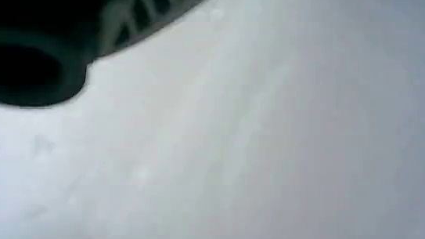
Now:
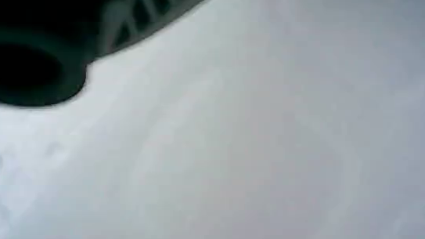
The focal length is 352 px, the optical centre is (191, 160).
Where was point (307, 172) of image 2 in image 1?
[287, 148]
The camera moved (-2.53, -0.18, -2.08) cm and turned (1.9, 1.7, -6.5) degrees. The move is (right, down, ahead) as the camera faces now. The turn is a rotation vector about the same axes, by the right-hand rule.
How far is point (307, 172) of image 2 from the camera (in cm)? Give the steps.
In image 1: (287, 148)
Lens distortion: small
Without the rotation = (287, 148) rotated by (-1.9, -1.7, 6.5) degrees = (276, 170)
Shift in x = 276 − 307 = -31 px
Pixels from centre = 276 − 191 = 85 px
Depth = (focal length × move right − pixels from centre × move ahead) ÷ shift = (352 × (-2.53) − 85 × (-2.08)) ÷ (-31) = (-890.56 − (-176.8)) ÷ (-31) = -713.76 ÷ (-31) = 23.0 cm
